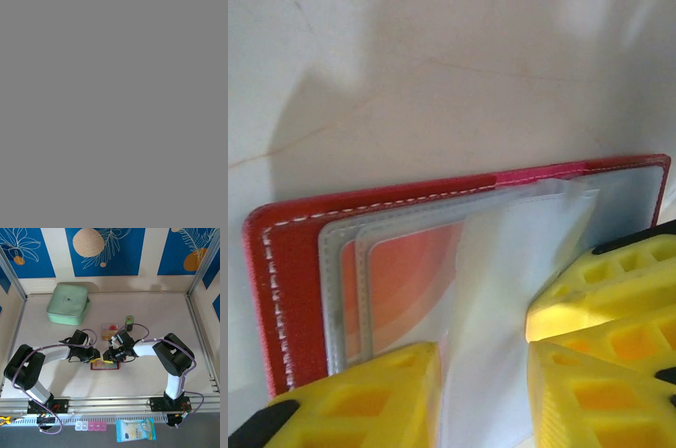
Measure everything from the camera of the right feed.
The side of the gripper that the red card holder located at [277, 280] is on is the left.
The distance separating the orange card located at [403, 280] from the fingertips is 3.0 cm.
